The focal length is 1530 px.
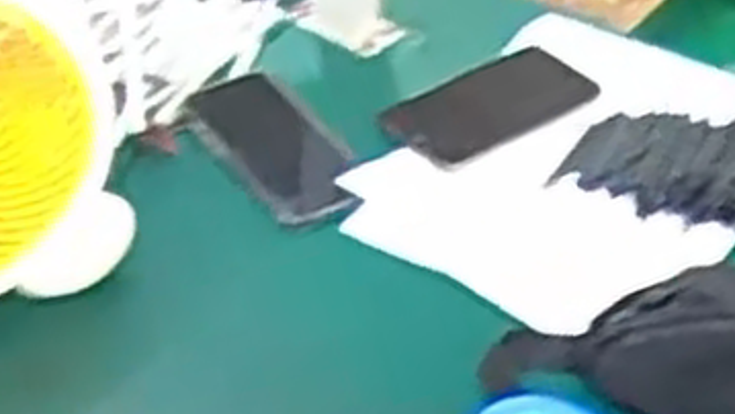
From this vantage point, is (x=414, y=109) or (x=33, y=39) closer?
(x=33, y=39)

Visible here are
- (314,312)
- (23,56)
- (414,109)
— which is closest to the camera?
(23,56)

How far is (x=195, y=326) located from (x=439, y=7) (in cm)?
37.7

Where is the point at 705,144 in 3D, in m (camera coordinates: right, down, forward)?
(0.225, -0.042, 1.024)

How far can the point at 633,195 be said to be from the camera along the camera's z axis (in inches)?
39.23

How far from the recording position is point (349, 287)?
0.95 meters

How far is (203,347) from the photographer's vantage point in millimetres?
903

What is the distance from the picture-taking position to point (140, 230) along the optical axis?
95.0 centimetres

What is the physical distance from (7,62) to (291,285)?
0.23 m

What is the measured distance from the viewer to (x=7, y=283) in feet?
2.92

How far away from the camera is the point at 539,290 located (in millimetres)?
954

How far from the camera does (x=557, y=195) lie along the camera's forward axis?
3.305 feet

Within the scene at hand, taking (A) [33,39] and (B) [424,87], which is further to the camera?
(B) [424,87]

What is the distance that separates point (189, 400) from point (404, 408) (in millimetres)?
125

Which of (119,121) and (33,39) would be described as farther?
(119,121)

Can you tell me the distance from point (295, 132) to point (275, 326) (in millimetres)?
179

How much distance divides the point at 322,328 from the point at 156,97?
0.22m

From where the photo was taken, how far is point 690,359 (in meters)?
0.83

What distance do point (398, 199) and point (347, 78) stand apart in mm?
149

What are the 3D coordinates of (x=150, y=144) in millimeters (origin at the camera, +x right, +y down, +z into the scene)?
(-143, -41, 1001)

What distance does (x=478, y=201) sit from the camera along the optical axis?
0.99 meters

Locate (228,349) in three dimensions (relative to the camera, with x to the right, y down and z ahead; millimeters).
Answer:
(-82, 84, 906)

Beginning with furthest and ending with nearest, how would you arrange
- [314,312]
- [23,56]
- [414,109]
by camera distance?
[414,109] > [314,312] > [23,56]
